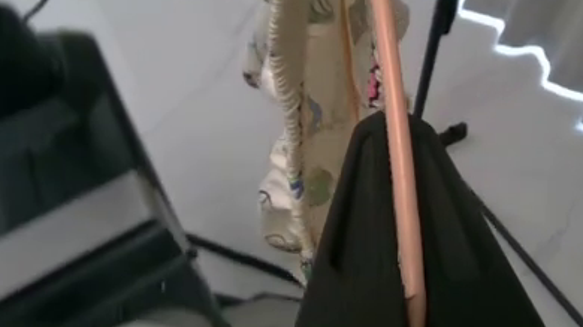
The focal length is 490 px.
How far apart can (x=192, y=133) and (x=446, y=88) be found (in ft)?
2.48

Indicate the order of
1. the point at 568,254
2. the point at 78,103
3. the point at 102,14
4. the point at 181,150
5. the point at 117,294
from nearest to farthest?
the point at 117,294
the point at 78,103
the point at 568,254
the point at 181,150
the point at 102,14

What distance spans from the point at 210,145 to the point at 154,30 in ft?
1.63

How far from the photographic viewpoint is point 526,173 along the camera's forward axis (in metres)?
1.25

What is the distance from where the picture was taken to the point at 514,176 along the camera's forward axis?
1244 millimetres

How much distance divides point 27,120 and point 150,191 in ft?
0.46

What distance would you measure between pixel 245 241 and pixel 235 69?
55.4 cm

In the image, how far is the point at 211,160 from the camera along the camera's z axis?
1.31 m

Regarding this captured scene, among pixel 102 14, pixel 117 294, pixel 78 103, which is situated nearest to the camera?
pixel 117 294

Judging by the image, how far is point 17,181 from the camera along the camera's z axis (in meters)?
0.44

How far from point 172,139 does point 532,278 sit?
0.98 meters

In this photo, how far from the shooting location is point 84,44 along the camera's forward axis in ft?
1.68

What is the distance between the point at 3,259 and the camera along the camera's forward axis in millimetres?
404

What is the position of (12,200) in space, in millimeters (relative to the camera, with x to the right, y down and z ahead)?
(-229, 30, 430)

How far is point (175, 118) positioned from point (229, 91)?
17.0 centimetres

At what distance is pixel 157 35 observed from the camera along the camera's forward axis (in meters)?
1.57

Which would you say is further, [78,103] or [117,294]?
[78,103]

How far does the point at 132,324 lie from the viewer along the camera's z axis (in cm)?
37.7

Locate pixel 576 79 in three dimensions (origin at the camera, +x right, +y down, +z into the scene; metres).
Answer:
(0.884, -0.259, 1.393)

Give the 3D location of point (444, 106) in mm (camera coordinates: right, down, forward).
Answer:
(454, -169, 1384)

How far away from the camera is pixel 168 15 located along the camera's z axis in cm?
161.3

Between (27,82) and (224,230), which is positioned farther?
(224,230)

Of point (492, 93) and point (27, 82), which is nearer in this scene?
point (27, 82)
